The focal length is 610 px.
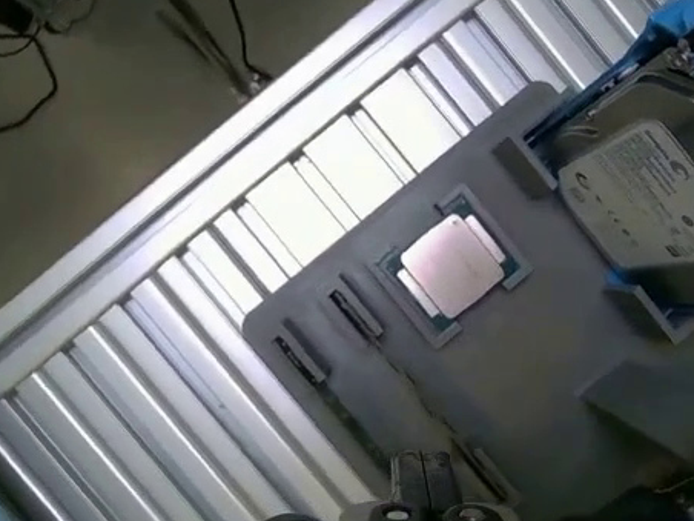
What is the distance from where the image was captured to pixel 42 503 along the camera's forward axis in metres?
0.327

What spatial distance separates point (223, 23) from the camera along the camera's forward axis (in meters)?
1.200

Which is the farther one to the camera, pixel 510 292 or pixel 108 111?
pixel 108 111

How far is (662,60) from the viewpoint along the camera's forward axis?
17.6 centimetres

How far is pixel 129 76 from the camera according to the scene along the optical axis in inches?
48.39

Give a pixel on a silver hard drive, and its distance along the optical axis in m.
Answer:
[668,208], 0.221 m

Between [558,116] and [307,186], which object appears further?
[307,186]

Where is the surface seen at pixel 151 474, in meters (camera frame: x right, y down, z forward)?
(-0.106, 0.116, 0.326)

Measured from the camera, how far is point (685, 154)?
191mm

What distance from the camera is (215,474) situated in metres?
0.325

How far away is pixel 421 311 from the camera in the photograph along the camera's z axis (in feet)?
1.001

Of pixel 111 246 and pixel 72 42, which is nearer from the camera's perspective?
pixel 111 246

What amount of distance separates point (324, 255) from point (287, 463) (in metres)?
0.114

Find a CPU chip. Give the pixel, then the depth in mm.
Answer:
(456,263), 300 mm

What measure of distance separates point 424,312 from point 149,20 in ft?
3.728

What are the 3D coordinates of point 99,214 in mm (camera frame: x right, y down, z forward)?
(-491, -90, 1223)

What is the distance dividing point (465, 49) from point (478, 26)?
0.051ft

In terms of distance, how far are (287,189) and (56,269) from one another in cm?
13.1

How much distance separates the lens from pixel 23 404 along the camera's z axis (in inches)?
13.15
